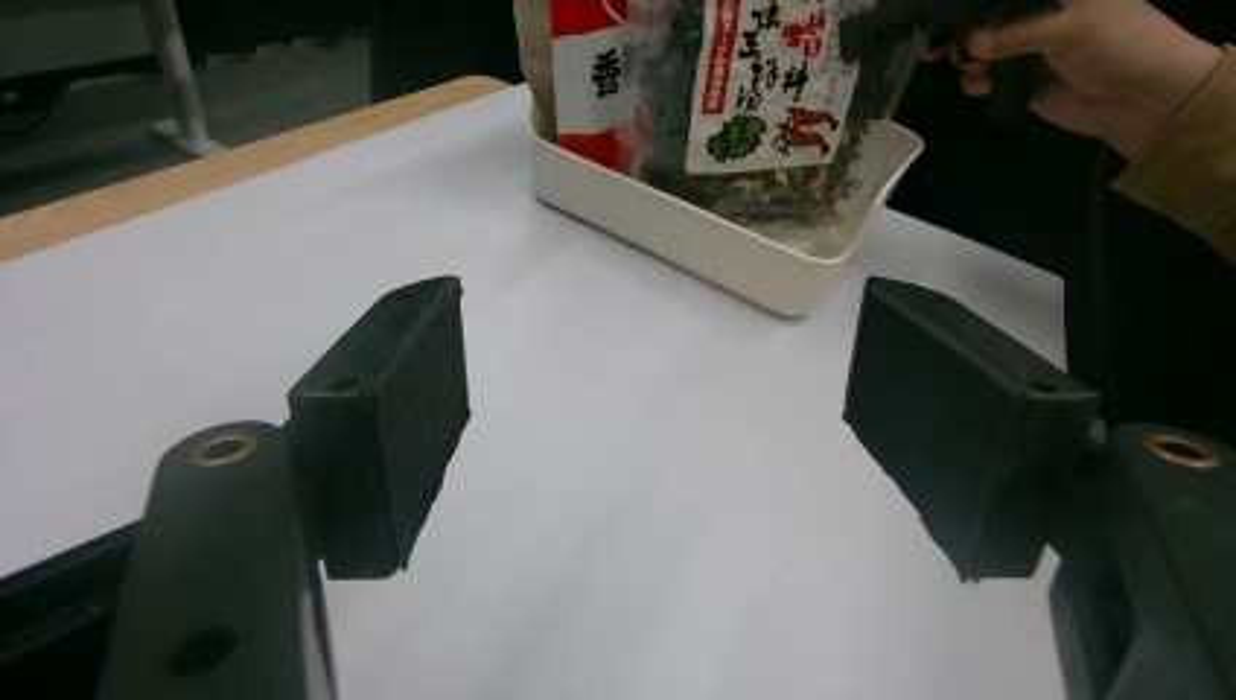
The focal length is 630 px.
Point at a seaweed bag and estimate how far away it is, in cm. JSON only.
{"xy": [753, 109], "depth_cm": 36.0}
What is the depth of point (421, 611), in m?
0.219
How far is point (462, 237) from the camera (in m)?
0.397
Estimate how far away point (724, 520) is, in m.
0.270
